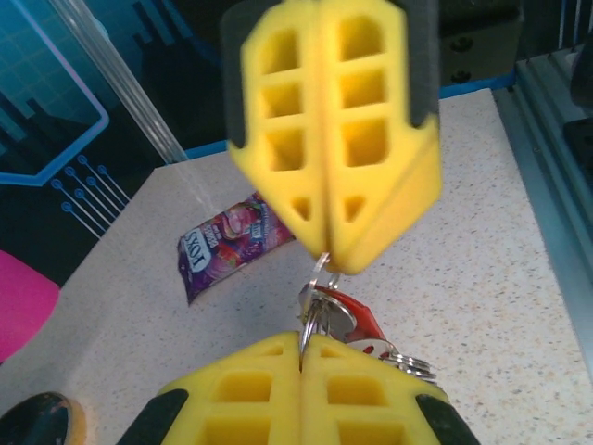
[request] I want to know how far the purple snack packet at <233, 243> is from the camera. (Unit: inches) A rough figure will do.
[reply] about 19 in
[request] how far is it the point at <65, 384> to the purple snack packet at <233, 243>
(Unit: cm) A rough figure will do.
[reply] about 27 cm
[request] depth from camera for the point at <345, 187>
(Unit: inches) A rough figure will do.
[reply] about 3 in
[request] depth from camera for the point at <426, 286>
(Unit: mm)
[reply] about 352 mm
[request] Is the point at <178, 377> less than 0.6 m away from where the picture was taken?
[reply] yes
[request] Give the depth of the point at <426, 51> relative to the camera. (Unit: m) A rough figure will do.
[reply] about 0.07 m
